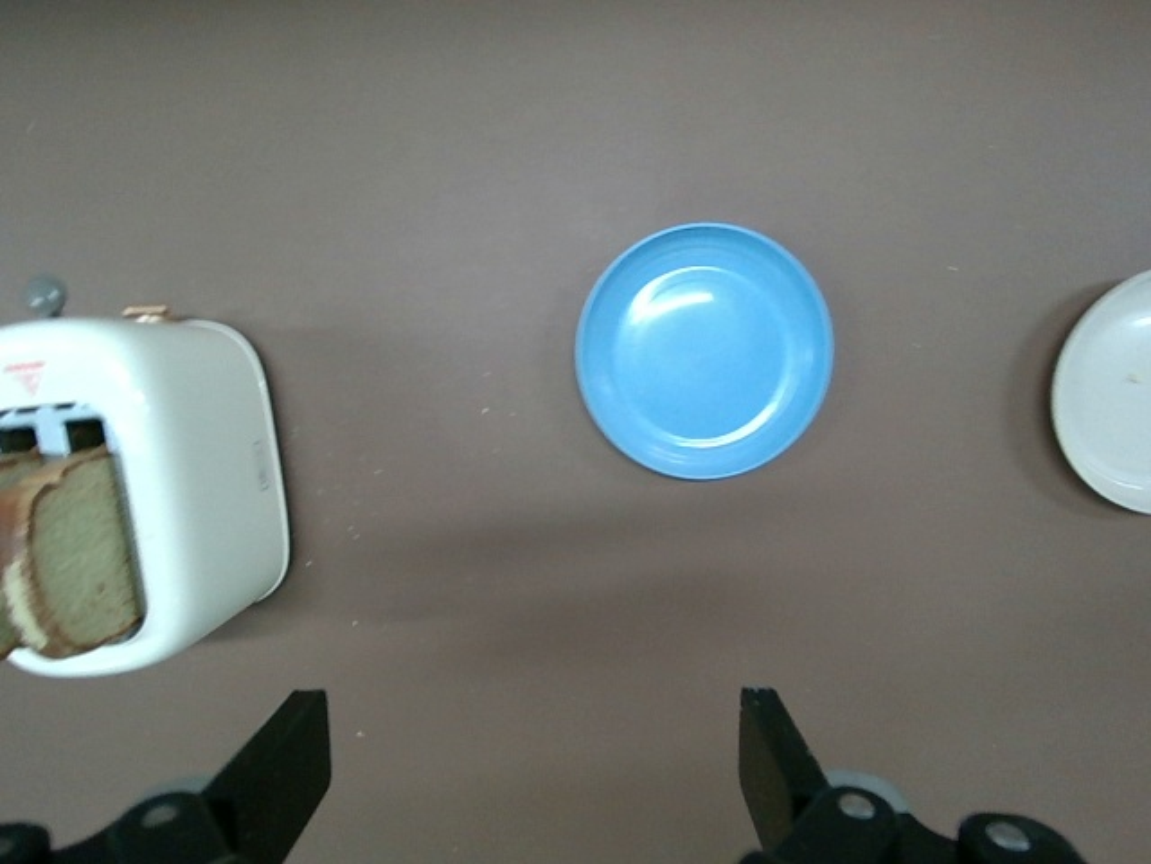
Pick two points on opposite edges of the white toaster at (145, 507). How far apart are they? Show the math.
Actual span ~ 22.0 cm
Opposite edges: (137, 319), (152, 663)
Span in the image = sqrt((152 - 137)**2 + (663 - 319)**2) = 344 px
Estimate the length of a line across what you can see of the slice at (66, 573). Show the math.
Actual span ~ 10.5 cm
Opposite edges: (45, 465), (82, 651)
Span in the image = sqrt((82 - 45)**2 + (651 - 465)**2) = 190 px
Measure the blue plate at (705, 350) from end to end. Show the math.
Actual span ~ 19.9 cm
Opposite edges: (576, 351), (831, 351)
Span in the image = 831 - 576 = 255 px
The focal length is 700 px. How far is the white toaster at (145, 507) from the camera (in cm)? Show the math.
Depth = focal length * actual span / span in the image = 700 * 22.0 / 344 = 44.8 cm
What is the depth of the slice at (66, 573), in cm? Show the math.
Depth = focal length * actual span / span in the image = 700 * 10.5 / 190 = 38.7 cm
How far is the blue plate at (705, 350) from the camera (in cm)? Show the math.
Depth = focal length * actual span / span in the image = 700 * 19.9 / 255 = 54.6 cm
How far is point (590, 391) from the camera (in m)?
0.55
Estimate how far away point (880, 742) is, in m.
0.60
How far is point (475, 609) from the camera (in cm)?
59.3
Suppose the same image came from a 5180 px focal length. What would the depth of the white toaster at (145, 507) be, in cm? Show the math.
Depth = focal length * actual span / span in the image = 5180 * 22.0 / 344 = 331.3 cm
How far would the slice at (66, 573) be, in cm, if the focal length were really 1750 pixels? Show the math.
Depth = focal length * actual span / span in the image = 1750 * 10.5 / 190 = 96.7 cm
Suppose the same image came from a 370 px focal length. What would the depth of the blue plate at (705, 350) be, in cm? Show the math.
Depth = focal length * actual span / span in the image = 370 * 19.9 / 255 = 28.9 cm
